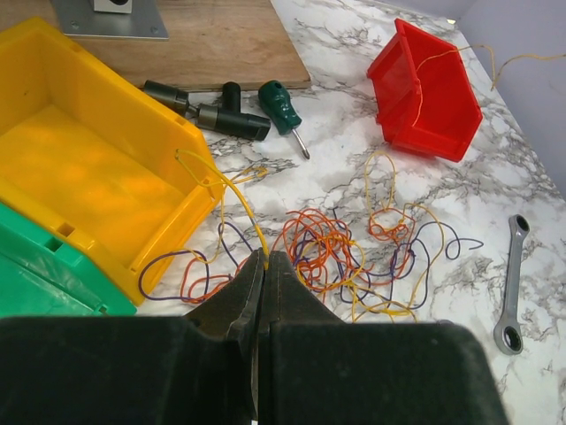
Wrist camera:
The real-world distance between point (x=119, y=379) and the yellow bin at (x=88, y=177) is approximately 302 millimetres.
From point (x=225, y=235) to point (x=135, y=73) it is 184 millimetres.
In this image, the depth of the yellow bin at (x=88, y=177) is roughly 287 millimetres.
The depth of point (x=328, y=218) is 383 millimetres.
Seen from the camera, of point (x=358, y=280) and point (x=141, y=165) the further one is point (x=358, y=280).
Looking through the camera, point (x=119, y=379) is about 30 millimetres away.
